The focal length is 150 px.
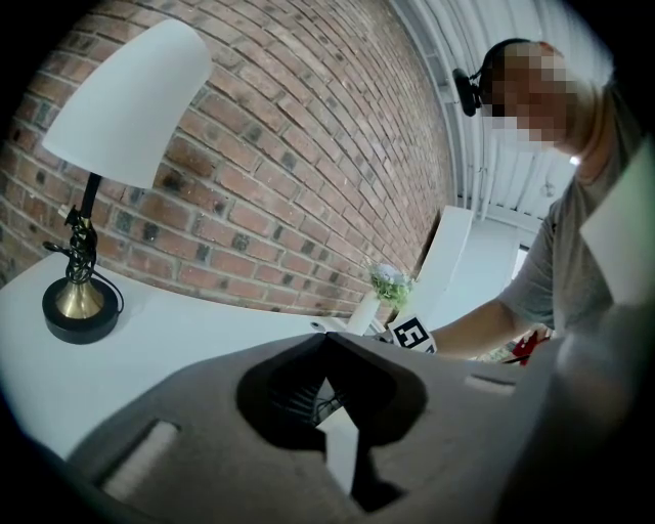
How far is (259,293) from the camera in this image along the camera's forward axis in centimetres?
42.7

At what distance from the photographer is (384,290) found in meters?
0.503

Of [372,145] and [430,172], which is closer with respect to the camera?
[372,145]

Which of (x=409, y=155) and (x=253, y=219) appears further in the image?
(x=409, y=155)

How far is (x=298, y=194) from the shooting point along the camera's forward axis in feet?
1.309

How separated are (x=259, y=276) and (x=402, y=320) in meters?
0.372

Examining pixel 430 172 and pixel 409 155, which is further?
pixel 430 172

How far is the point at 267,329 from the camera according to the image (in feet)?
1.213

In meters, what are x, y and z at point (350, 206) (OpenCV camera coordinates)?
(0.086, -0.196, 0.537)

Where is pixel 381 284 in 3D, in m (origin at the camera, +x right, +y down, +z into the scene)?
(0.185, 0.080, 0.504)

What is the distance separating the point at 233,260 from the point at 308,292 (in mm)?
286

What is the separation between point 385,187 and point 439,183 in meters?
0.954

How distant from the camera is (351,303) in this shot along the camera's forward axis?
0.782 metres

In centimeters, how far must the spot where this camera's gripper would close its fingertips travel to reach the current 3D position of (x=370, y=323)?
54.8

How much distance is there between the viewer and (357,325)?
543 mm

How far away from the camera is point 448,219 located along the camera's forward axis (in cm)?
118.1

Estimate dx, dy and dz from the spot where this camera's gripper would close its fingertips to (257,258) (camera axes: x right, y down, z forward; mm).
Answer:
(-192, -59, 280)

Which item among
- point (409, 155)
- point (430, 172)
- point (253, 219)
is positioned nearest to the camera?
point (253, 219)

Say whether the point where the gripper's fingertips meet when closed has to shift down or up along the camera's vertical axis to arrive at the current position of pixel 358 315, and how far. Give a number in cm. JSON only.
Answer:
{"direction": "down", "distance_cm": 15.1}

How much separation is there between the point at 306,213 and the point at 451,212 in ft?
4.799

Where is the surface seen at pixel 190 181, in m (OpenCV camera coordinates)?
(-0.275, -0.160, 0.233)

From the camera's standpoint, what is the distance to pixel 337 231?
0.540m

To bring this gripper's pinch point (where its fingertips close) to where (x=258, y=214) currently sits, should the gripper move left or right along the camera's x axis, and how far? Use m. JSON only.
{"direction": "left", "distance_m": 0.175}

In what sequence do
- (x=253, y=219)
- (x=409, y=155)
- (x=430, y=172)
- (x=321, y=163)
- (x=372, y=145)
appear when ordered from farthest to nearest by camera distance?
(x=430, y=172), (x=409, y=155), (x=372, y=145), (x=321, y=163), (x=253, y=219)

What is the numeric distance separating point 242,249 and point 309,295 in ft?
0.983

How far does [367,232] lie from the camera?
65.8 cm

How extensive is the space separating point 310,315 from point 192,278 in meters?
0.430
